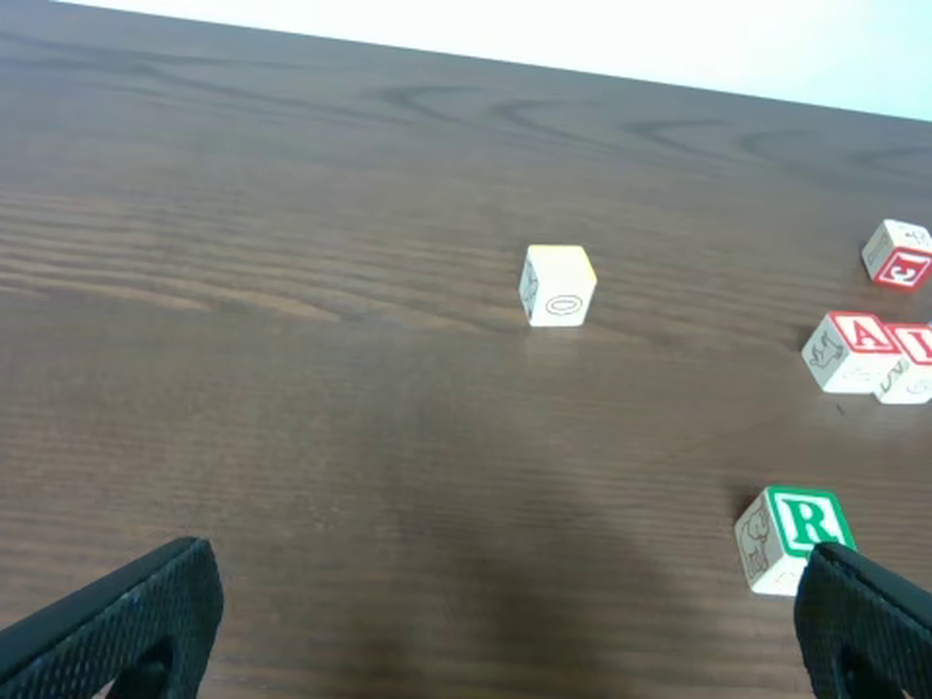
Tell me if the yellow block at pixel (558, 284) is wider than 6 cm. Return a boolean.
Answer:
False
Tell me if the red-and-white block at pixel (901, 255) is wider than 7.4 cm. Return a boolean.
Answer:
False
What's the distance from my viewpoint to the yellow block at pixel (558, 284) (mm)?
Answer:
312 mm
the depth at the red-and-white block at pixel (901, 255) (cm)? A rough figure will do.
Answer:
39 cm
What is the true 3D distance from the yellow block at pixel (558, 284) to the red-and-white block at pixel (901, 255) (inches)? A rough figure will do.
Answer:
9 in
